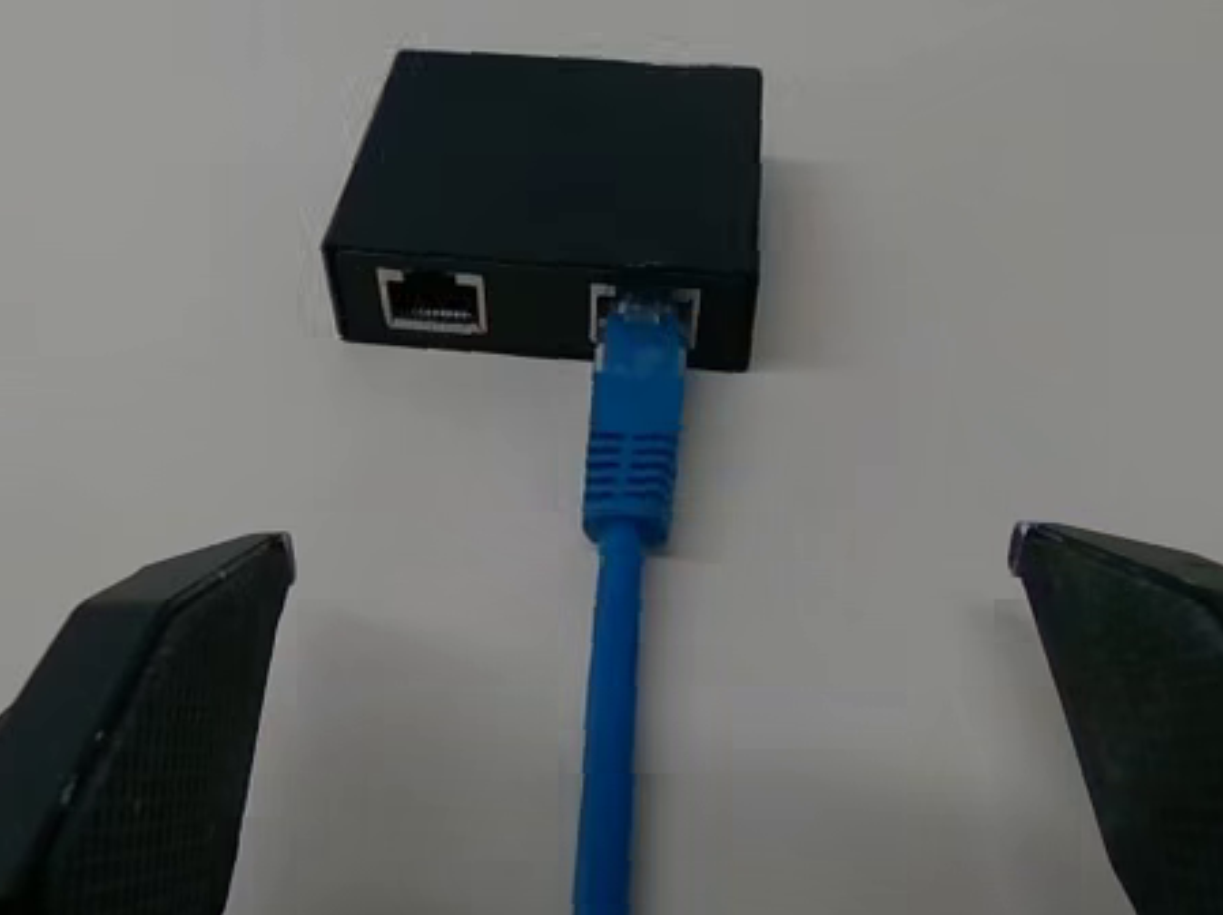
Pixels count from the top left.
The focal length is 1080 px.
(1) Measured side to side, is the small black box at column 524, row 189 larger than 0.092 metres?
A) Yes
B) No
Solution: B
